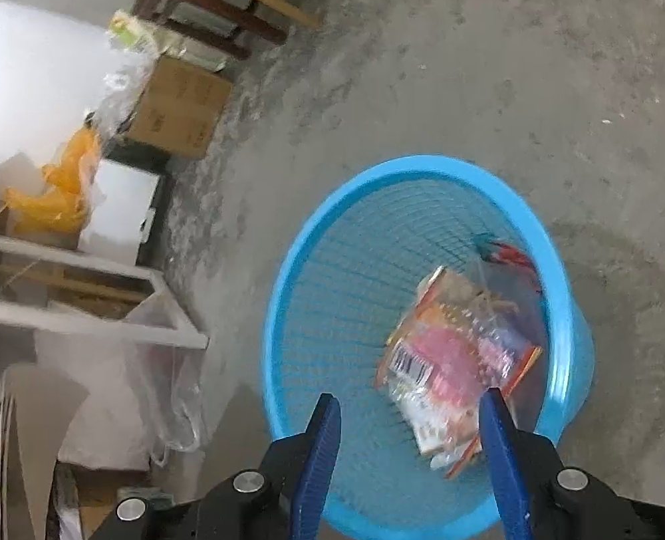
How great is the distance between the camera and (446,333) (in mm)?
313

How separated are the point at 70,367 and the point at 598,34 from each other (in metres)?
1.557

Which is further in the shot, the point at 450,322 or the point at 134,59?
the point at 134,59

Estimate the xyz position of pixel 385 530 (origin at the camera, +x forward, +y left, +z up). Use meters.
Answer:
(0.212, -0.027, -0.158)

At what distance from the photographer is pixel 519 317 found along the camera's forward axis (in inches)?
10.51

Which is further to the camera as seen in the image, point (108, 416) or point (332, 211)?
point (108, 416)

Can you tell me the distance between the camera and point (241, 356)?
2.596 ft

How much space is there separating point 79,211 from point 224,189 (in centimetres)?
81.0

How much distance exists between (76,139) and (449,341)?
1.798m

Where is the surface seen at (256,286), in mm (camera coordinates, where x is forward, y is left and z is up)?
(790, 149, -30)

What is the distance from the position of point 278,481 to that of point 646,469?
342 millimetres

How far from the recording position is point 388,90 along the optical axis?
2.001 feet

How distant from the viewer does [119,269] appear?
1279mm

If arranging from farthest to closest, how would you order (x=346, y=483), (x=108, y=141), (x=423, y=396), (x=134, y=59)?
(x=108, y=141) > (x=134, y=59) > (x=423, y=396) > (x=346, y=483)

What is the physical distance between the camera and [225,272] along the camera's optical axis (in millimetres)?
915

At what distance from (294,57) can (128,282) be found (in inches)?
40.15

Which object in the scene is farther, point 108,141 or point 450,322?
point 108,141

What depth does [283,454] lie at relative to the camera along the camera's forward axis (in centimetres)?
8.9

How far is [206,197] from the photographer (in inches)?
44.55

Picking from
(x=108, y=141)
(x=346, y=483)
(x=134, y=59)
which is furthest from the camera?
(x=108, y=141)

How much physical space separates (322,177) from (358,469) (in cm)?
51.1

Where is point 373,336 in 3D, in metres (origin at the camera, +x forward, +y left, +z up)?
(0.356, -0.036, -0.059)

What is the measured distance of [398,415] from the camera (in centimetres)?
34.2
